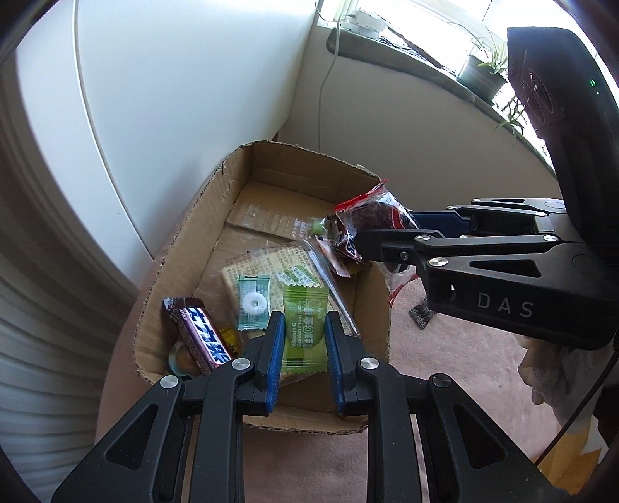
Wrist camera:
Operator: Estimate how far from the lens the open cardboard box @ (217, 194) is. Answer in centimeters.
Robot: Approx. 21.5 cm.
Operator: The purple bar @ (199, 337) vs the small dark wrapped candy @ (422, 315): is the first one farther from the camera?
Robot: Nope.
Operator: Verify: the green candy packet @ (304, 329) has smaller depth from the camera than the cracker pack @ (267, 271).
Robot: Yep.
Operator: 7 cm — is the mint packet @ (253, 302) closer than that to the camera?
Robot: Nope.
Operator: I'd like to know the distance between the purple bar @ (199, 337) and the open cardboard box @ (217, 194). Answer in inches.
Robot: Approx. 5.3 in.
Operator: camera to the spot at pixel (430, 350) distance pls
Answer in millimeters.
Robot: Approx. 226 mm.
